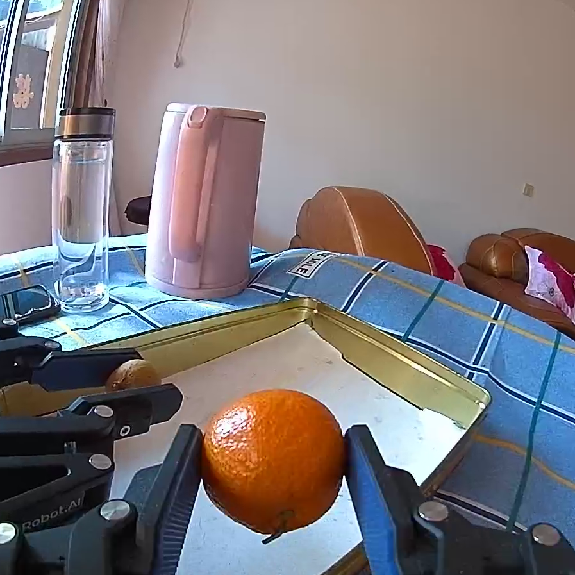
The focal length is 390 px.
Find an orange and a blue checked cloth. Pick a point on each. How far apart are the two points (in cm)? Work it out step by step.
Orange: pixel (274, 448), depth: about 9.9 cm
Blue checked cloth: pixel (574, 413), depth: about 28.7 cm
Gap in the image plane: about 29.1 cm
Depth gap = 28.7 - 9.9 = 18.8 cm
Distance = sqrt(gap in the image plane^2 + depth gap^2) = sqrt(29.1^2 + 18.8^2) = 34.6 cm
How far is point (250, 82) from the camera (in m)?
2.089
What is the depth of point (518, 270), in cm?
208.7
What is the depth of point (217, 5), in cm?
183.1
